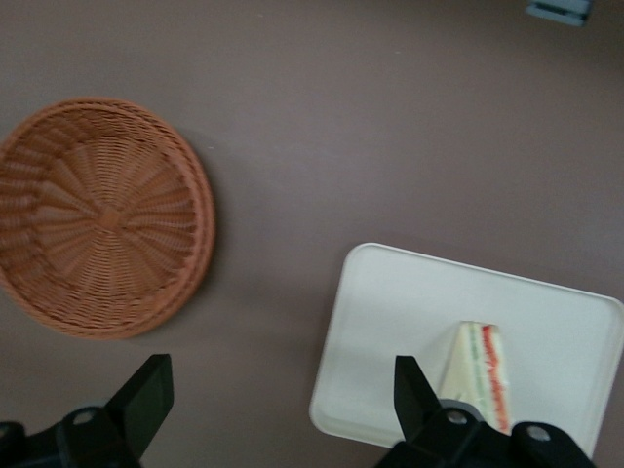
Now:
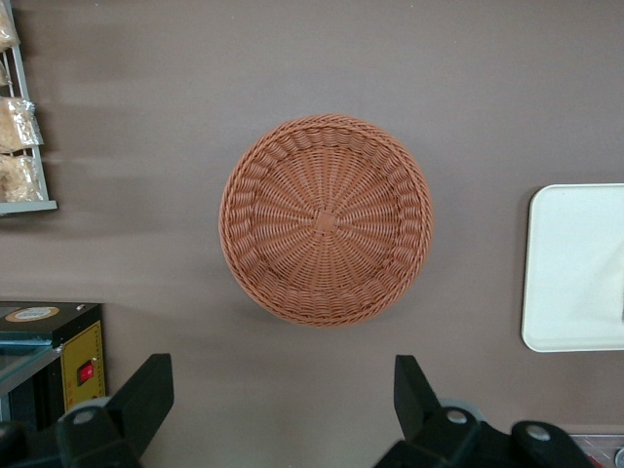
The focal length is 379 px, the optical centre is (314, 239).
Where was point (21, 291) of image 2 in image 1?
out of view
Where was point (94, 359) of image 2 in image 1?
out of view
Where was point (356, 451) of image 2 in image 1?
out of view
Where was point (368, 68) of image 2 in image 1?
[199, 69]
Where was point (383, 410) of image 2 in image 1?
hidden
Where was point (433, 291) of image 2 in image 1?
[221, 329]
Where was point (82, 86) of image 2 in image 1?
out of view
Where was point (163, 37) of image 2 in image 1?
out of view
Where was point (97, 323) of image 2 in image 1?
out of view
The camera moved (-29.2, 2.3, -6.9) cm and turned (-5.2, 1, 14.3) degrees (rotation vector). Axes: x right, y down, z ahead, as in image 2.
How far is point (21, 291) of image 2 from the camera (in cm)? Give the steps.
Same point in image 1: out of view, so can't triangulate
Estimated depth ≈ 58.1 cm
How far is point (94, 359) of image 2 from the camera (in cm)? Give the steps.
Same point in image 1: out of view, so can't triangulate
Estimated depth ≈ 55.9 cm
